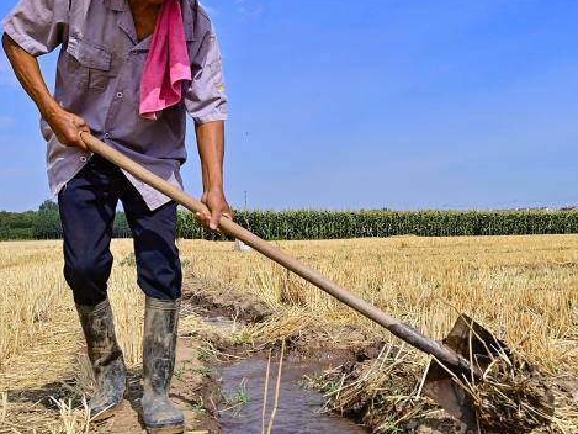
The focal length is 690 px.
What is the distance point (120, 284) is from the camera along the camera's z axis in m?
9.76

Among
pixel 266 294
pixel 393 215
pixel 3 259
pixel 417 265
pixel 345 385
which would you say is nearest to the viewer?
pixel 345 385

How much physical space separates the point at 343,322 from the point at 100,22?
378cm

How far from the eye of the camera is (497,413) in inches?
116

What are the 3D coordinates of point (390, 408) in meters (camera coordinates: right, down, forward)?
(0.53, 1.00, 3.49)

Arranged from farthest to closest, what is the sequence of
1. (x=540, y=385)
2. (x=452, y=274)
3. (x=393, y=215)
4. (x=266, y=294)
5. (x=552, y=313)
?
(x=393, y=215)
(x=452, y=274)
(x=266, y=294)
(x=552, y=313)
(x=540, y=385)

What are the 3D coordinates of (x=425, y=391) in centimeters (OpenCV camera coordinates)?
(68, 87, 331)

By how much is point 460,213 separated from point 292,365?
45385 mm

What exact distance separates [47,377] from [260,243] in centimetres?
206

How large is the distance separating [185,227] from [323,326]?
134 feet

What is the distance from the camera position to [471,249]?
19.2 metres

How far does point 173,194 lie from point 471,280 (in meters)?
6.18

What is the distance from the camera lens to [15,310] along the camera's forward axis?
7412mm

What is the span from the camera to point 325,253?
57.4 feet

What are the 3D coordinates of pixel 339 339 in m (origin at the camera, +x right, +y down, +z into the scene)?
(0.43, 1.04, 5.71)

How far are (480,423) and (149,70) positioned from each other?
2.21 meters

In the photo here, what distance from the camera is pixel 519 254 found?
53.5 ft

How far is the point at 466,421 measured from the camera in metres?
3.05

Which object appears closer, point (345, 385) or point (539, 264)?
point (345, 385)

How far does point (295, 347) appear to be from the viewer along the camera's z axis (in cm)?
576

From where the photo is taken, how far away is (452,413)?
10.3 ft

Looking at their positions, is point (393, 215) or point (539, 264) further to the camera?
point (393, 215)

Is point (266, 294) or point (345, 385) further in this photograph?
point (266, 294)
